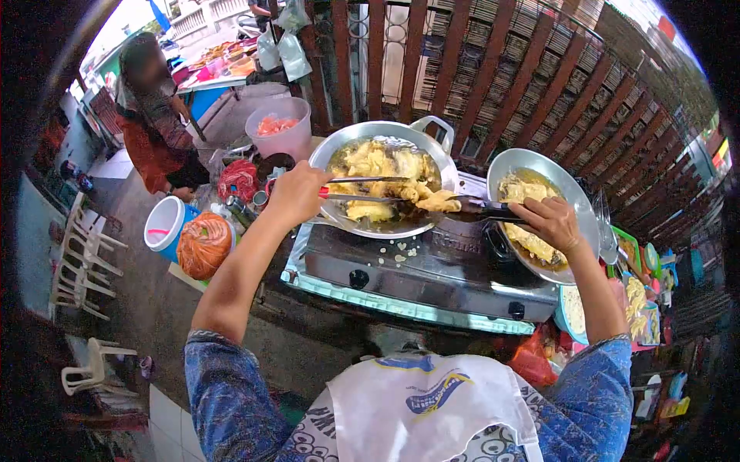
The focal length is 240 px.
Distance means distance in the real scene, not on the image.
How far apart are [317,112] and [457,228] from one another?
1125 millimetres

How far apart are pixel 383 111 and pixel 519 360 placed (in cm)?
137.4

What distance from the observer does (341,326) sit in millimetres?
1202

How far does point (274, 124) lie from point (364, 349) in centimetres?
124.9

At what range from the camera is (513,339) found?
2.083ft

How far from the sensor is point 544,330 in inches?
22.20

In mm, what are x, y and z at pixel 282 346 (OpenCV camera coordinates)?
(-530, 588, 1135)

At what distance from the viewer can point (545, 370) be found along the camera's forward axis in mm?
533

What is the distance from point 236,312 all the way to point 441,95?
4.212ft

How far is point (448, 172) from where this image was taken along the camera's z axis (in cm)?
52.0

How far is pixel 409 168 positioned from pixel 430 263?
0.23 m

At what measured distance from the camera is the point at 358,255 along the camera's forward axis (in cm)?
53.4

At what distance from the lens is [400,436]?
156 millimetres

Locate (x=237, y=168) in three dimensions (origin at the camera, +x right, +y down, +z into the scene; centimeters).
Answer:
(-65.2, -33.0, 91.5)

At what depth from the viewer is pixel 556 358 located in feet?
1.77

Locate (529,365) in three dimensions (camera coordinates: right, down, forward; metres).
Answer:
(0.488, 0.407, 0.575)

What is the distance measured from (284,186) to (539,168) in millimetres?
668

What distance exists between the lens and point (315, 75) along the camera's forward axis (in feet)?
3.35
